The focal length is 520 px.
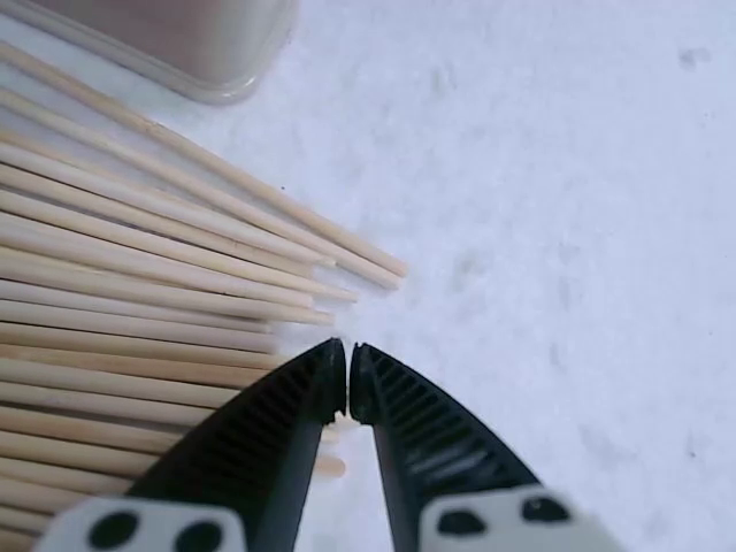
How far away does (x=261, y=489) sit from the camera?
0.083m

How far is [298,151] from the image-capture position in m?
0.197

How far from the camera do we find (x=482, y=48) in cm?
24.1

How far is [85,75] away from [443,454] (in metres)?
0.179

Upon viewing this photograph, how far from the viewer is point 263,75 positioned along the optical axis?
20.3 cm

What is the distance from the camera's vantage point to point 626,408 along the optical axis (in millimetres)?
202

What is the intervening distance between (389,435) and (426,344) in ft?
0.298

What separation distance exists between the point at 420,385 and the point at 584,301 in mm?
124

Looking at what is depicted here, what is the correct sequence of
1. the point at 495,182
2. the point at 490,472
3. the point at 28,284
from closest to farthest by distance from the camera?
1. the point at 490,472
2. the point at 28,284
3. the point at 495,182

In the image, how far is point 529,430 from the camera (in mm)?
188

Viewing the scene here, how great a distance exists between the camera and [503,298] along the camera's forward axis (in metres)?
0.202

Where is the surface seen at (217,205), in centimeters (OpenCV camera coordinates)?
(-5.6, -2.5, 18.0)

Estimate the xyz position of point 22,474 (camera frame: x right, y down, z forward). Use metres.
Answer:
(-0.097, 0.054, 0.141)

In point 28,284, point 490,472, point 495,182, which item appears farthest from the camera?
point 495,182

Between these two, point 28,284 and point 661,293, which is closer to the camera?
point 28,284

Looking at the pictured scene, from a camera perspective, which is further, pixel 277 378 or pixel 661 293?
pixel 661 293

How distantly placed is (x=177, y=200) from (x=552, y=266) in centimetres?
14.6

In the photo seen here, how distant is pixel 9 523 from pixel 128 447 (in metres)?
0.034

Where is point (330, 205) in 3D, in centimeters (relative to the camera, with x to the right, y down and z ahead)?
(-1.8, -2.7, 19.4)

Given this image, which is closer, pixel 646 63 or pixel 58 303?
pixel 58 303

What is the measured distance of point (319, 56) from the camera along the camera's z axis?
0.214 meters

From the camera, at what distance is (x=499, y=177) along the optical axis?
0.220 metres

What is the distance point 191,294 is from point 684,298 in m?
0.203
